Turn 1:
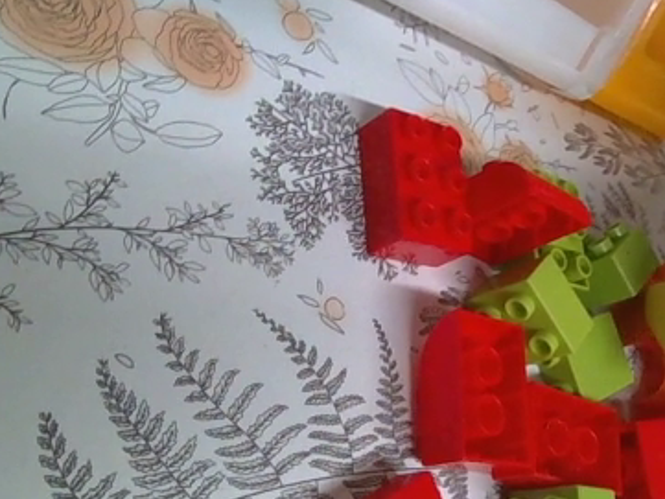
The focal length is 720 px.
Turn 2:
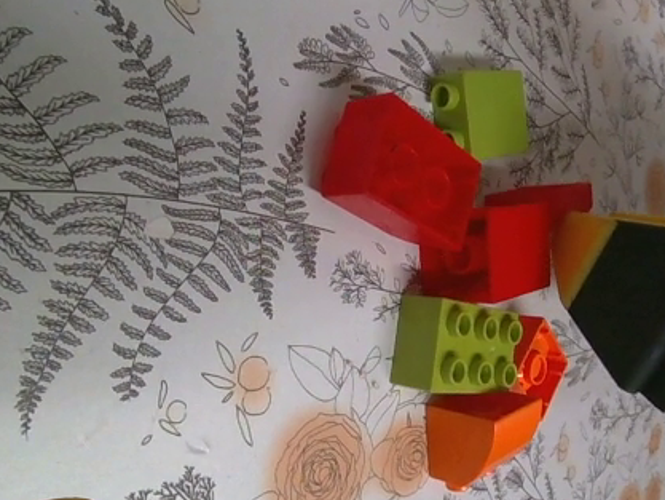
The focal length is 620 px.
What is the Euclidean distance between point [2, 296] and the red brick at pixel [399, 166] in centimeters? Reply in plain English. Roughly 10.5 cm in a straight line.
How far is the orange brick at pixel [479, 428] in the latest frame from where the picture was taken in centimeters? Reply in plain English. Close to 20.9 cm.
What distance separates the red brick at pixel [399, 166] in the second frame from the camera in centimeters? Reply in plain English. It's roughly 18.2 cm from the lens.
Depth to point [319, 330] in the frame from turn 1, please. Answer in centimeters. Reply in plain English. The depth is 22.1 cm.
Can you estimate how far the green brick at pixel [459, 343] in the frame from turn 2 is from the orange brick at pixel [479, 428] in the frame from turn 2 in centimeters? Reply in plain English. Straight line: 3.1 cm.
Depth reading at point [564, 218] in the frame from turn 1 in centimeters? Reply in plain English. It's about 24.3 cm away.
